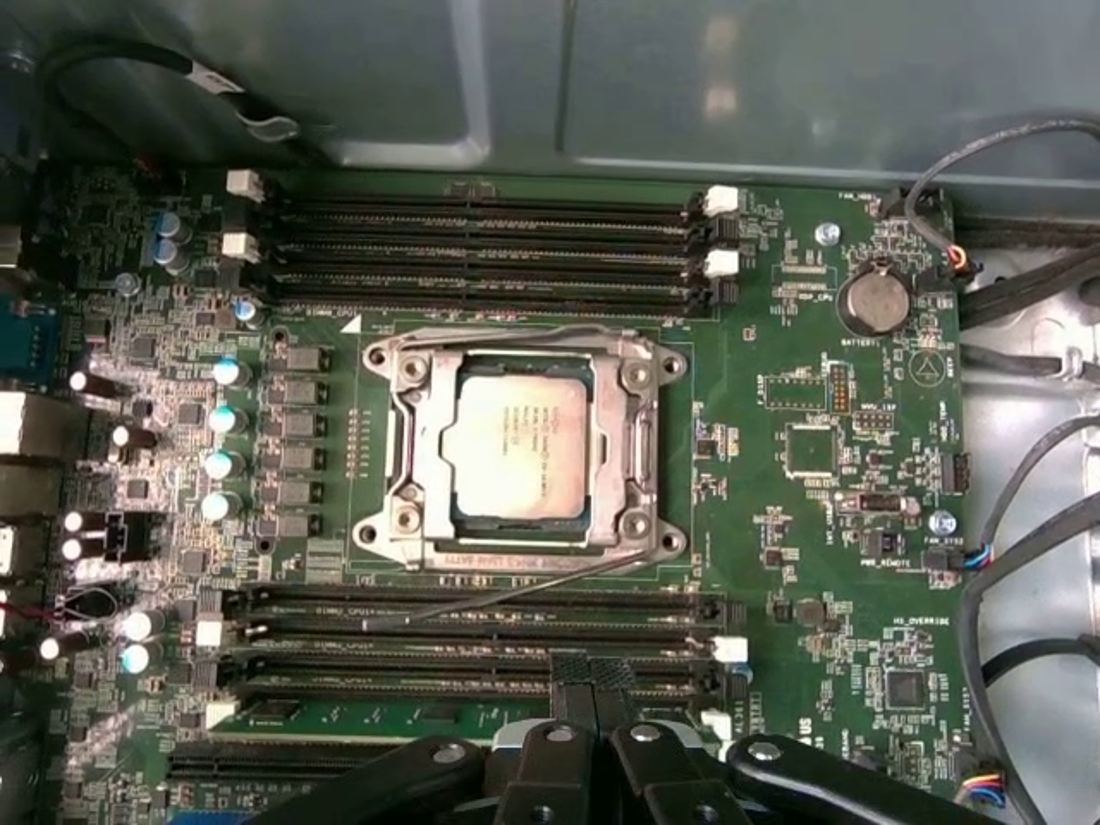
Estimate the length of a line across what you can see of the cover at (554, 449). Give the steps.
Actual size: about 8.3 cm
Opposite edges: (390, 448), (658, 451)
Size in pixels = sqrt((658 - 390)^2 + (451 - 448)^2) = 268 px
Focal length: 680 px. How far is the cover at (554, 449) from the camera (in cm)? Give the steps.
Depth = focal length * actual size / size in pixels = 680 * 8.3 / 268 = 21.1 cm
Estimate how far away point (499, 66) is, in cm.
17.3
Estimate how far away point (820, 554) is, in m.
0.214
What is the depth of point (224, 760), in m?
0.194
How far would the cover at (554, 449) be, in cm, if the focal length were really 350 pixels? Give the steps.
Depth = focal length * actual size / size in pixels = 350 * 8.3 / 268 = 10.8 cm
